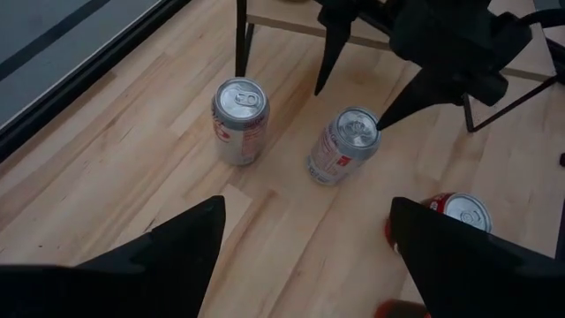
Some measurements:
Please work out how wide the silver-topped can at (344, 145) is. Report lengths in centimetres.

5.8 centimetres

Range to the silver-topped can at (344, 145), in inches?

12.1 inches

